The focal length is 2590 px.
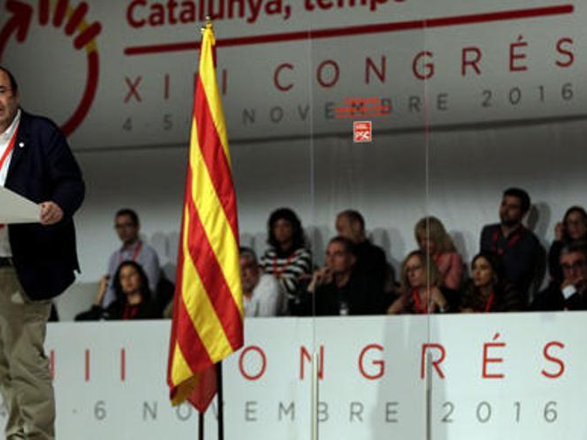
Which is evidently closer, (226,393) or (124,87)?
(226,393)

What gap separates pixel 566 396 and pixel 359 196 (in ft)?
4.61

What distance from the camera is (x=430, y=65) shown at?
38.1 ft

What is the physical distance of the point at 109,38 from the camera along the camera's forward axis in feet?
47.9

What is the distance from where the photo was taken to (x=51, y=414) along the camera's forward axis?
7919 mm

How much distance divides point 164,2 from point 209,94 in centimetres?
477

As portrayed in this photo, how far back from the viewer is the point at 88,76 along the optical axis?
48.4 feet

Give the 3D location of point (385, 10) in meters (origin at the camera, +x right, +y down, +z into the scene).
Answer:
(0.41, -0.94, 11.55)

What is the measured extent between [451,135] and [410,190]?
8.32 feet

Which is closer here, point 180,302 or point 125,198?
point 180,302

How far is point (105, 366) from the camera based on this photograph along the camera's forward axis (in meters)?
12.4

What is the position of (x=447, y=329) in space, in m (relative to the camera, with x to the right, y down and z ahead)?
(0.64, 0.45, 10.66)

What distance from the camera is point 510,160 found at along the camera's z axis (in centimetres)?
1296

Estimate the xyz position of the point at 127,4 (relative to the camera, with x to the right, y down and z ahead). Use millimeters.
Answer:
(-929, -1210, 14483)

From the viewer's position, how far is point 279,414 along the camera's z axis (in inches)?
448

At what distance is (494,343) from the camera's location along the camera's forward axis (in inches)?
418

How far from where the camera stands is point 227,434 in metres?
11.6

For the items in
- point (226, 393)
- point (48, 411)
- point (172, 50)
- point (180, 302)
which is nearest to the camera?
point (48, 411)

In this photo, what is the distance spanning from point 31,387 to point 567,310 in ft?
12.9

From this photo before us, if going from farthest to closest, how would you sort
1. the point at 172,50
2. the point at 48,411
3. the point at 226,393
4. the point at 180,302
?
the point at 172,50, the point at 226,393, the point at 180,302, the point at 48,411

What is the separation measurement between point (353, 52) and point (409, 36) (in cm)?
22

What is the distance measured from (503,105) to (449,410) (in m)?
2.63

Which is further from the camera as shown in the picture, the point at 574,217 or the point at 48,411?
the point at 574,217
